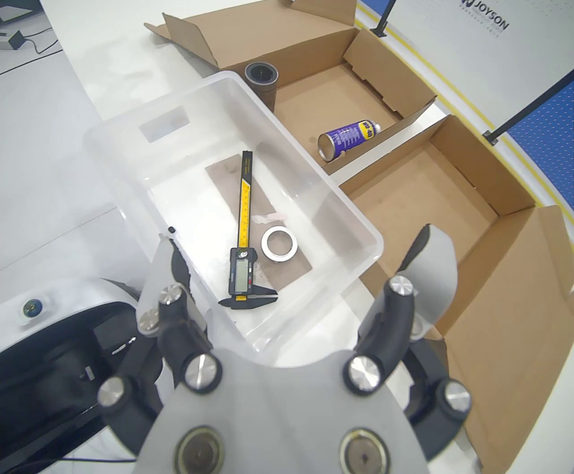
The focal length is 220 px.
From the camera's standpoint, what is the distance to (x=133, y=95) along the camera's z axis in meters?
0.35

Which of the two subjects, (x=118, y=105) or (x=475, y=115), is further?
(x=475, y=115)

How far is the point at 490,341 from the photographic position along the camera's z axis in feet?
0.85

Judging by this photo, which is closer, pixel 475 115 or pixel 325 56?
pixel 325 56

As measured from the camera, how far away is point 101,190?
1046mm

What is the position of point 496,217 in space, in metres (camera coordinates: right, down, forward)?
(0.401, -0.022, 0.387)

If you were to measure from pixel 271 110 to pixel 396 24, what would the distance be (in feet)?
8.26

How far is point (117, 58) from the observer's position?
375 mm

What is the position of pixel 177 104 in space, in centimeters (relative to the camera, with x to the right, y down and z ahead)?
(-13.3, -15.2, 25.6)

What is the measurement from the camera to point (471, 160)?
381 mm

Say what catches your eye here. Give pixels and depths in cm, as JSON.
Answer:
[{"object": "bin", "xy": [288, 134], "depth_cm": 25.5}, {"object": "can", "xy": [348, 138], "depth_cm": 33.5}, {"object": "caliper", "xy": [241, 233], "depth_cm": 29.6}]

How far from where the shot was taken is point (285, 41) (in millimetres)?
365

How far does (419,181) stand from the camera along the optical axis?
0.38 m

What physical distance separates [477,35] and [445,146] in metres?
2.06

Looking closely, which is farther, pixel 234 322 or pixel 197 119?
pixel 197 119

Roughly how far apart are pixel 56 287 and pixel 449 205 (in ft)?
3.44

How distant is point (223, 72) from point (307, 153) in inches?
6.11

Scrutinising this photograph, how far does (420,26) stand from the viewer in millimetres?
1736
